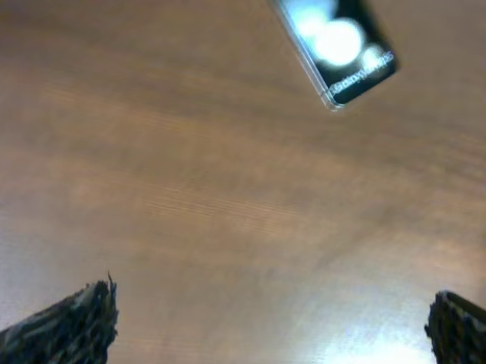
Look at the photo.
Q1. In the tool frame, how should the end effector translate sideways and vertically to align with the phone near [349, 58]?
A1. 5.6 cm right / 4.6 cm up.

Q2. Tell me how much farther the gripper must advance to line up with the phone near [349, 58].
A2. 21.9 cm.

